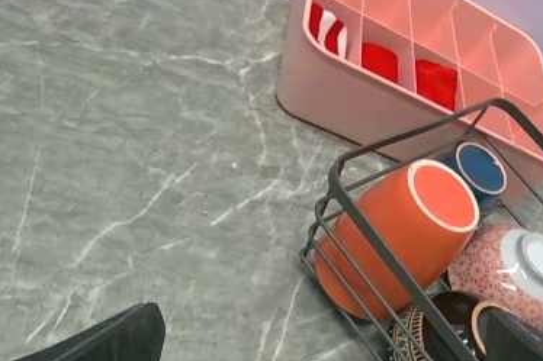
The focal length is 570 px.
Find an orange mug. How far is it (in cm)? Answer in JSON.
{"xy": [423, 209], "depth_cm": 34.8}
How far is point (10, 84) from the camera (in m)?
0.40
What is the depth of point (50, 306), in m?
0.34
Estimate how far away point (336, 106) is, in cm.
51.4
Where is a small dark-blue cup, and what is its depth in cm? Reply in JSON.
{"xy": [471, 158], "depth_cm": 44.9}
